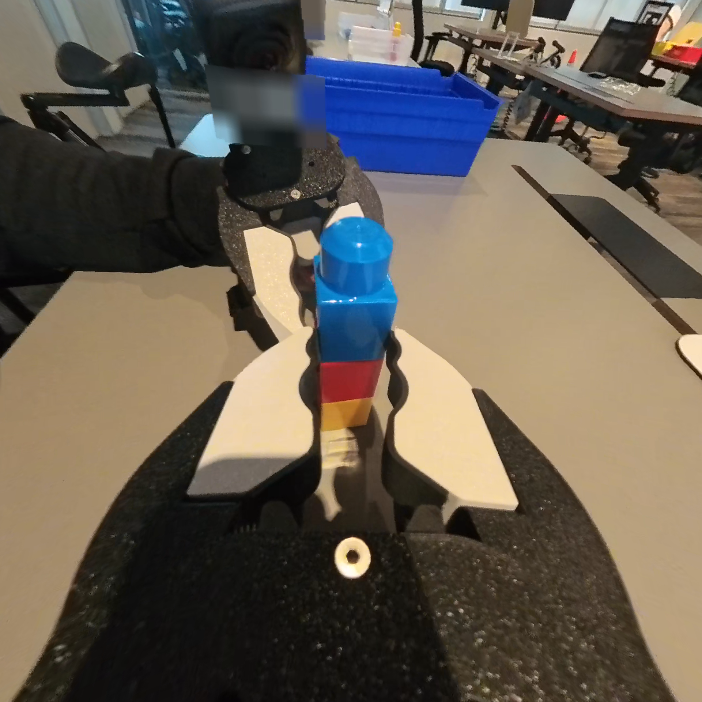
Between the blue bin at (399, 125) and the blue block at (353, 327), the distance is 44.2 cm.
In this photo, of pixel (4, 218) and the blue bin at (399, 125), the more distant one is the blue bin at (399, 125).
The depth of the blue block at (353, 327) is 12.1 cm.
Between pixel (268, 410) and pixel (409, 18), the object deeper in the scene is pixel (409, 18).
